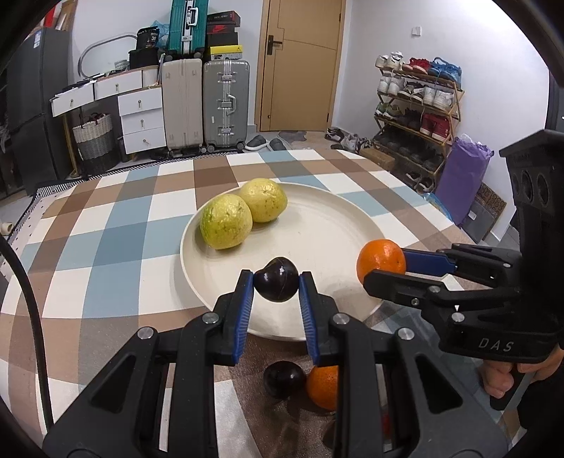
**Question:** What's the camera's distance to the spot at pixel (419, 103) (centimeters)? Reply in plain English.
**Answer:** Maybe 104.6 centimeters.

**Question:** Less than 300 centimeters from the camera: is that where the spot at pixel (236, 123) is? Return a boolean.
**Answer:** True

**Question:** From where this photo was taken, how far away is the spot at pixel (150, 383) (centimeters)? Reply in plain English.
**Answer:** It's 4.5 centimeters away.

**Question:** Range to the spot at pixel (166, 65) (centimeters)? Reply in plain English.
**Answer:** Somewhere near 107.1 centimeters.

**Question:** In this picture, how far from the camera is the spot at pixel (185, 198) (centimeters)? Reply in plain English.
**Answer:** 27.7 centimeters or so.

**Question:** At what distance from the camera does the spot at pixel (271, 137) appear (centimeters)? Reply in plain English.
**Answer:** It's 199.3 centimeters away.

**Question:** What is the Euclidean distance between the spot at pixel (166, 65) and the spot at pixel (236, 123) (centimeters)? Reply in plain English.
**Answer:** About 72.1 centimeters, straight-line.

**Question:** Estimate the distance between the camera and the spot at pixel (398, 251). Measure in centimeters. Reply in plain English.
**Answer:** About 13.7 centimeters from the camera.

